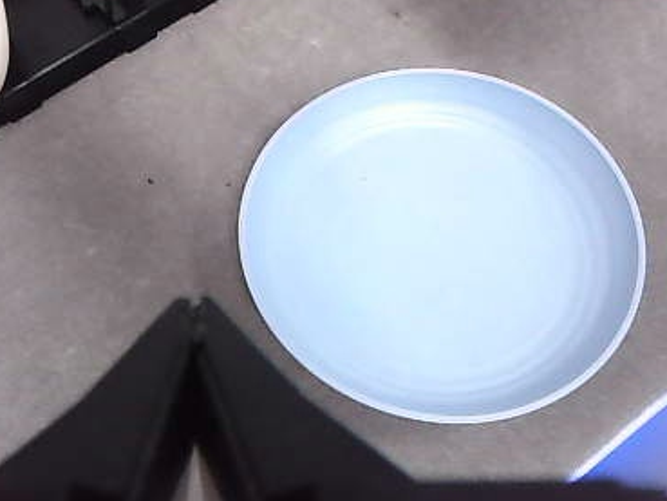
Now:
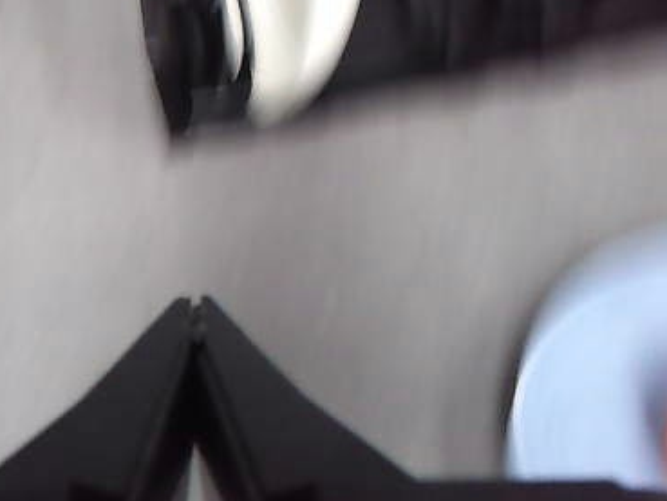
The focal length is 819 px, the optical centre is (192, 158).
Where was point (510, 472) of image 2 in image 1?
[256, 329]
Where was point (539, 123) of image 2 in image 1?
[207, 56]
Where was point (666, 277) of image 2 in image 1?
[324, 138]
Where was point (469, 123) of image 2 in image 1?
[154, 76]
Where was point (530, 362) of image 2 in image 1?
[242, 240]
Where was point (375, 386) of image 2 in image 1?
[142, 310]
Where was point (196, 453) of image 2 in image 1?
on the gripper
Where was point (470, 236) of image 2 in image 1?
[181, 163]
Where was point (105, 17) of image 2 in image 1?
out of view
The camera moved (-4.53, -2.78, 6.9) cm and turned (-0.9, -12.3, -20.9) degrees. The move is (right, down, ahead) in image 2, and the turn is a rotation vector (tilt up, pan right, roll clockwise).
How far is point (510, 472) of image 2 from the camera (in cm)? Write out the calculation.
Same point in image 1: (256, 329)
Lens distortion: small
With the camera's turn undone = (256, 329) rotated by (0.9, 12.3, 20.9) degrees = (368, 365)
Shift in x = 368 - 510 = -142 px
Pixels from centre = 368 - 192 = 176 px
Depth = (focal length * move right - pixels from centre * move ahead) / shift = (819 * (-4.53) - 176 * 6.9) / (-142) = (-3710.07 - 1214.4) / (-142) = -4924.47 / (-142) = 34.7 cm
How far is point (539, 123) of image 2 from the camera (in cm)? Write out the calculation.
Same point in image 1: (207, 56)
Lens distortion: small
With the camera's turn undone = (207, 56) rotated by (0.9, 12.3, 20.9) degrees = (422, 85)
Shift in x = 422 - 539 = -117 px
Pixels from centre = 422 - 192 = 230 px
Depth = (focal length * move right - pixels from centre * move ahead) / shift = (819 * (-4.53) - 230 * 6.9) / (-117) = (-3710.07 - 1587) / (-117) = -5297.07 / (-117) = 45.3 cm
